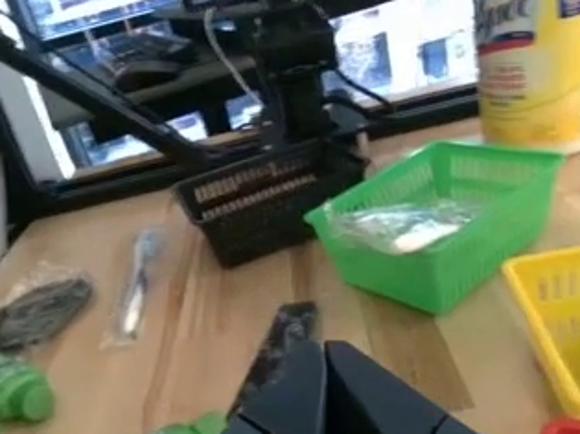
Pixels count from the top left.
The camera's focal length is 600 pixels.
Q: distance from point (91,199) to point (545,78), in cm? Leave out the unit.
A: 51.2
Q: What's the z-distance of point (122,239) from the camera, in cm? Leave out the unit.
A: 60.3
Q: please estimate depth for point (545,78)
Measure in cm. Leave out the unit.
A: 51.5
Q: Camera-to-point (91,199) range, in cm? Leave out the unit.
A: 72.7
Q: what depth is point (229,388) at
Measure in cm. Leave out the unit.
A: 35.1
